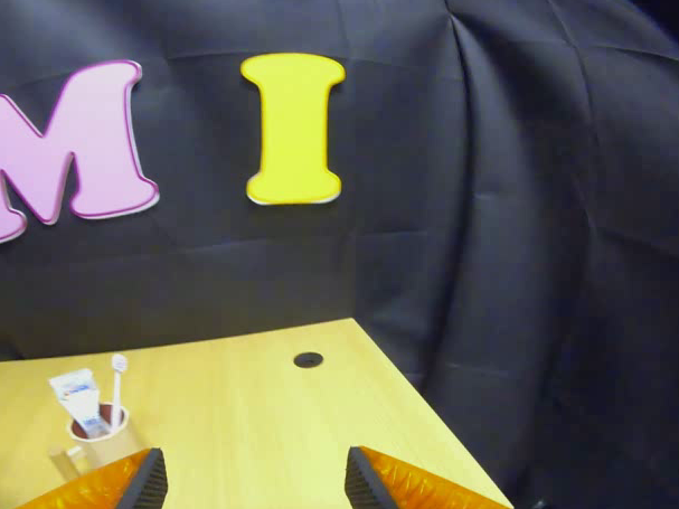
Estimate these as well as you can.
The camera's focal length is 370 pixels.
point (480, 184)–point (255, 75) distance (cm): 46.5
the desktop located at (250, 412) depth (from camera) (cm): 47.7
nearest to cam (point (255, 75)|the cup located at (100, 432)): cup located at (100, 432)
range to point (161, 123) (cm): 49.9
depth of point (370, 214) (cm): 68.7
